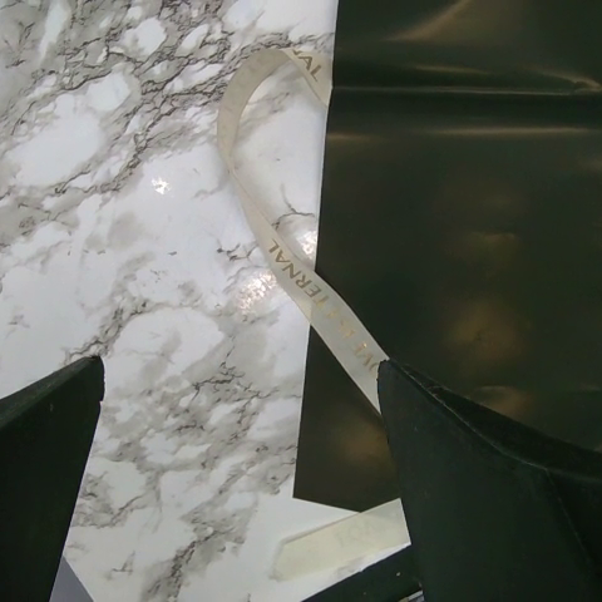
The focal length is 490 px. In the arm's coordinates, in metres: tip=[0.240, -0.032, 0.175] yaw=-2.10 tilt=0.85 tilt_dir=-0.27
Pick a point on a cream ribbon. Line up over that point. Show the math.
Cream ribbon: at (374, 532)
Going straight down, the gripper lands at: (320, 322)
Offset right in the picture ≈ 0.035 m
Offset up in the picture ≈ -0.133 m
Picture right, in the arm's axes = (cos(yaw), sin(yaw)) = (cos(-2.10), sin(-2.10)) = (-0.505, -0.863)
Picture up, in the arm's axes = (-sin(yaw), cos(yaw)) = (0.863, -0.505)
Move = offset right * picture right + offset up * picture up = 0.035 * (-0.505, -0.863) + (-0.133) * (0.863, -0.505) = (-0.132, 0.037) m
Target = tip + move = (0.240, -0.032) + (-0.132, 0.037) = (0.108, 0.005) m
Distance to move = sqrt((-0.132)^2 + 0.037^2) = 0.137 m
Lined up before moving (within 0.02 m)? 0.137 >= 0.02, so no
